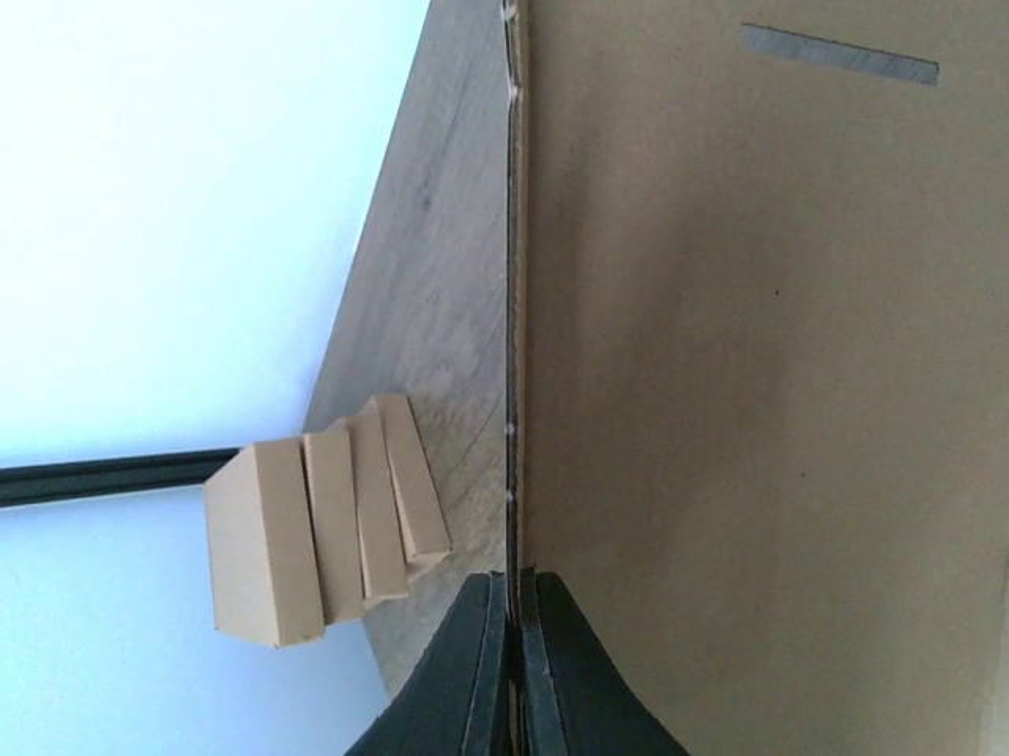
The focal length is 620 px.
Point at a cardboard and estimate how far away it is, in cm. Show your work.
Location: (264, 575)
Edges: (247, 447), (272, 644)
Size in pixels = sqrt((272 - 247)^2 + (644 - 447)^2) = 199 px
Physical size ≈ 12.8 cm
Distance = focal length * physical size / size in pixels = 620 * 12.8 / 199 = 39.9 cm
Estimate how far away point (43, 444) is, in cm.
62.3
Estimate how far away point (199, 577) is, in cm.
65.0
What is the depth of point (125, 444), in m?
0.672
